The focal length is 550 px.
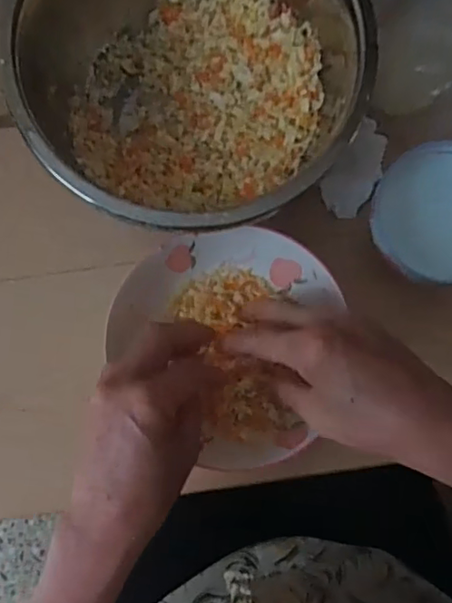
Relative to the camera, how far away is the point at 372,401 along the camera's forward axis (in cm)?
30.3

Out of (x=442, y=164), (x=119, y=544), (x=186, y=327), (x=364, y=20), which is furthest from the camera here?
(x=442, y=164)

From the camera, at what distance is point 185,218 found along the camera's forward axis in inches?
14.55

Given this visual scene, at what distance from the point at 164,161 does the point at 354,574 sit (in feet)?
1.195

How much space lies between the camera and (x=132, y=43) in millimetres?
493

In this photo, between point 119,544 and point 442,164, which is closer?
point 119,544

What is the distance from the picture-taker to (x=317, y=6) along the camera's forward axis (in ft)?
1.568

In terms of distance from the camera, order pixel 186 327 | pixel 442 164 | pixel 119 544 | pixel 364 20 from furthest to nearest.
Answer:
pixel 442 164 → pixel 364 20 → pixel 186 327 → pixel 119 544

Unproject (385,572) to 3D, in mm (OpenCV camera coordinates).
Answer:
(127, 219, 433)

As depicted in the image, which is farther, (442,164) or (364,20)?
(442,164)

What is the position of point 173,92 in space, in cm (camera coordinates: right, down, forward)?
(-4.6, -17.3, 48.4)

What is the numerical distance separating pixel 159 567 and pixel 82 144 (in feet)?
1.477

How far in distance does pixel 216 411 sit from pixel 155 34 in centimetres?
32.6

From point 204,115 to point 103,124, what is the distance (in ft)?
0.284

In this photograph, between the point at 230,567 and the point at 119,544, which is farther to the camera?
the point at 230,567

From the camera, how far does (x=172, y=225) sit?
37.2 cm

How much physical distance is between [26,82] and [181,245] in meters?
0.157

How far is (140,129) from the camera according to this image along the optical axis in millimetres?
479

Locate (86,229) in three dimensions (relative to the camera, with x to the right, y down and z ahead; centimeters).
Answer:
(-14.8, -7.3, 57.9)

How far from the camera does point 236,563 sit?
465 millimetres

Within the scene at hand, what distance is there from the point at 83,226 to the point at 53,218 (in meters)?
0.032

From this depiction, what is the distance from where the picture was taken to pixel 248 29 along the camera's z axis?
46.7 cm

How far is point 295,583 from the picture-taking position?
38.9 cm
